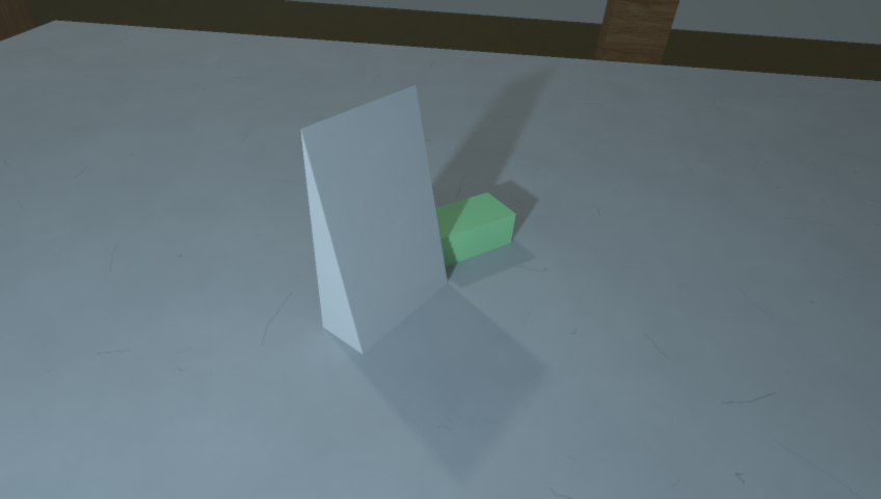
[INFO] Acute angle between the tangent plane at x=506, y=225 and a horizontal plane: 90°
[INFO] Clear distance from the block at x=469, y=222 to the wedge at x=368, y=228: 5 millimetres
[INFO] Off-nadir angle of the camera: 53°
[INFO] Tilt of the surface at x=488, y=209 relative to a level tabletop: 0°
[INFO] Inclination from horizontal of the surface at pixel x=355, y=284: 76°
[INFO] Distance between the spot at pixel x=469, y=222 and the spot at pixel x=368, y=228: 91 millimetres
